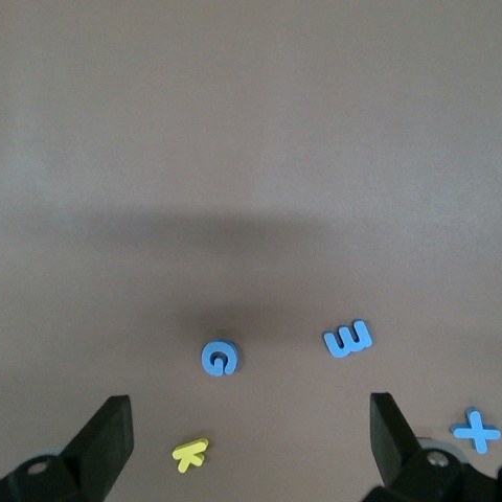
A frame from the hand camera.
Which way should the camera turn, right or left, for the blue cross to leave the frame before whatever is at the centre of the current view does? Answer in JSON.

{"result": "left"}

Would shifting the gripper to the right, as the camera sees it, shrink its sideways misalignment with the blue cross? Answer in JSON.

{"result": "yes"}

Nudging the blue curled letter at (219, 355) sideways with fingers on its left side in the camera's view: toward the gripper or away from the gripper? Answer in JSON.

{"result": "toward the gripper"}

